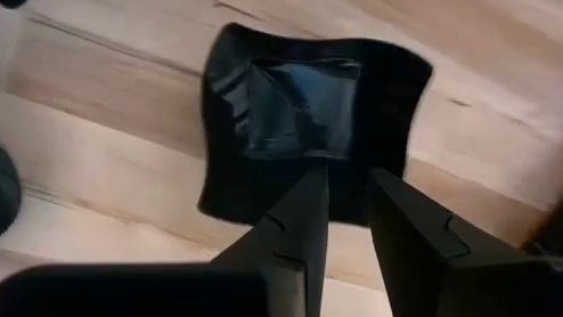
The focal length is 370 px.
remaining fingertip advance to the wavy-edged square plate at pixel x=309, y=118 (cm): 7.2
